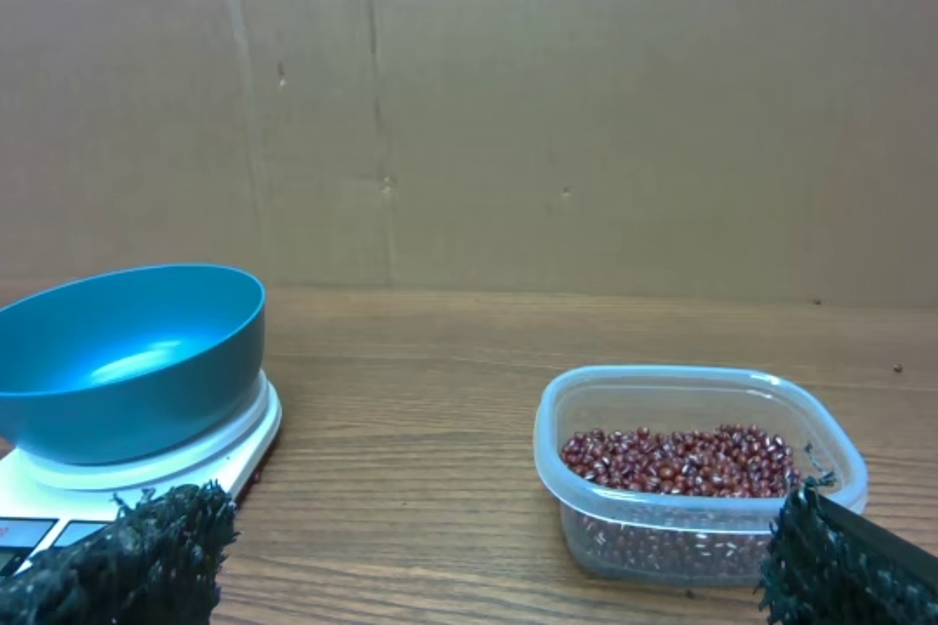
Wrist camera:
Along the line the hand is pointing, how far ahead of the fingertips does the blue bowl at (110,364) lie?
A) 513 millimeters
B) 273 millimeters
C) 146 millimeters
B) 273 millimeters
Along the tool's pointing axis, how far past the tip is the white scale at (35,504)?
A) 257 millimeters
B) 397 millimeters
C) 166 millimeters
C) 166 millimeters
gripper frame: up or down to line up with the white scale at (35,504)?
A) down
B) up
A) down
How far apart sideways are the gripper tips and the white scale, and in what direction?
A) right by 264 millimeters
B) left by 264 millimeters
B) left by 264 millimeters
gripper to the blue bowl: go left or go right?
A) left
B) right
A) left
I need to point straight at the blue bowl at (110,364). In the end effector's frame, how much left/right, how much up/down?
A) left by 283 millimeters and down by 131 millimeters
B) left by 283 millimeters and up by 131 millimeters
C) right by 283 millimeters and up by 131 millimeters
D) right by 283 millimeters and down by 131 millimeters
A) left by 283 millimeters and down by 131 millimeters
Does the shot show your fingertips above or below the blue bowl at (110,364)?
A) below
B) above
A) below
